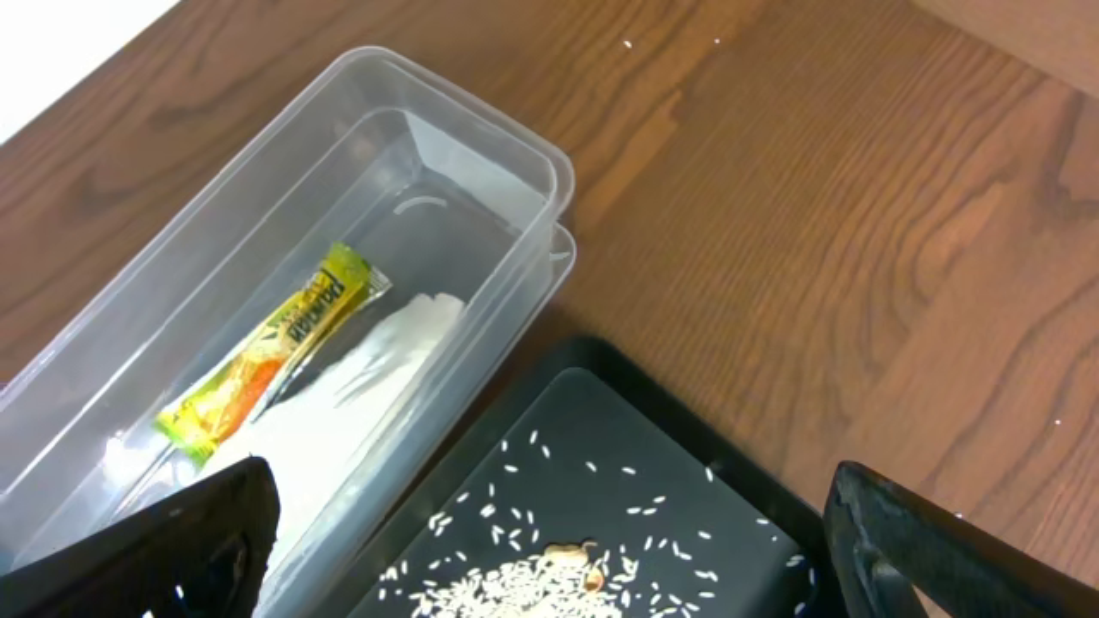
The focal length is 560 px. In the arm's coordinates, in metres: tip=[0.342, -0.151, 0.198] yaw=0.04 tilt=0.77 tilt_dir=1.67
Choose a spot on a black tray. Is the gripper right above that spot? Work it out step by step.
Black tray: at (689, 498)
Going straight down, the gripper lands at: (569, 507)
Offset right in the picture: about 0.061 m
Offset up in the picture: about 0.004 m
Picture right, in the arm's axes = (cos(yaw), sin(yaw)) = (cos(0.04), sin(0.04)) = (0.999, 0.040)
Picture up, in the arm's axes = (-sin(yaw), cos(yaw)) = (-0.040, 0.999)
Move = offset right * picture right + offset up * picture up = 0.061 * (0.999, 0.040) + 0.004 * (-0.040, 0.999) = (0.061, 0.006) m
Target = tip + move = (0.342, -0.151) + (0.061, 0.006) = (0.403, -0.145) m
Length of the move = sqrt(0.061^2 + 0.006^2) = 0.061 m
Lined up (within 0.02 m)? 0.061 >= 0.02, so no
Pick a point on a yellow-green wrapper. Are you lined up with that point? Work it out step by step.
Yellow-green wrapper: at (273, 344)
Going straight down, the gripper lands at: (569, 507)
Offset right in the picture: about -0.156 m
Offset up in the picture: about 0.079 m
Picture right, in the arm's axes = (cos(yaw), sin(yaw)) = (cos(0.04), sin(0.04)) = (0.999, 0.040)
Picture up, in the arm's axes = (-sin(yaw), cos(yaw)) = (-0.040, 0.999)
Move = offset right * picture right + offset up * picture up = -0.156 * (0.999, 0.040) + 0.079 * (-0.040, 0.999) = (-0.159, 0.073) m
Target = tip + move = (0.342, -0.151) + (-0.159, 0.073) = (0.183, -0.078) m
Length of the move = sqrt((-0.159)^2 + 0.073^2) = 0.175 m
Lined up (within 0.02 m)? 0.175 >= 0.02, so no
